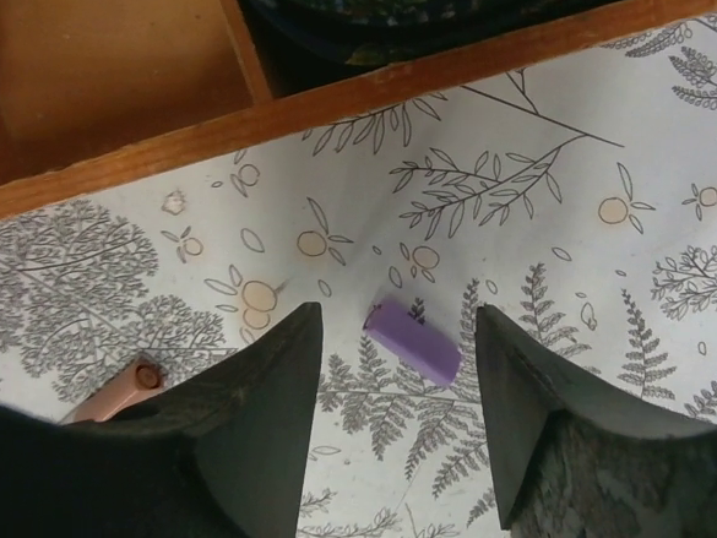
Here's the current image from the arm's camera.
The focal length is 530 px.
[request] With 60 millimetres more along my pointing direction, would I still be short of the wooden tray seen at (80,72)? (yes/no)
[reply] No
[request] Does the wooden tray seen at (80,72) appear on the left or right relative to the tool tip?
[reply] Left
[request] How far does the purple pen cap seen at (412,338) sit from the gripper fingertips?
[reply] 17 millimetres
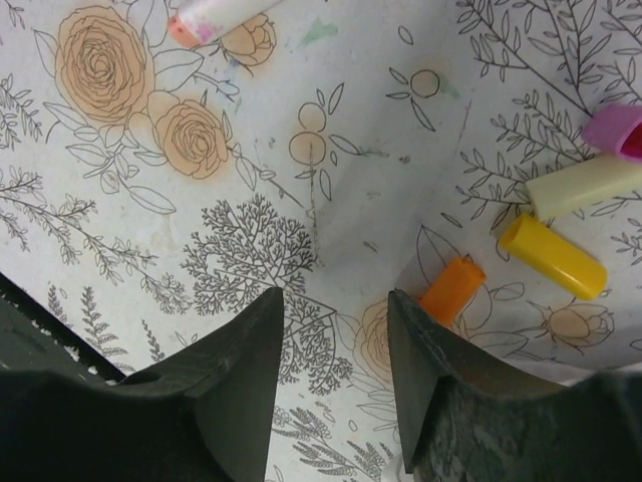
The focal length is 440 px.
[request] Does the orange cap seen at (455,286) appear on the left or right relative to the tool tip?
[reply] Right
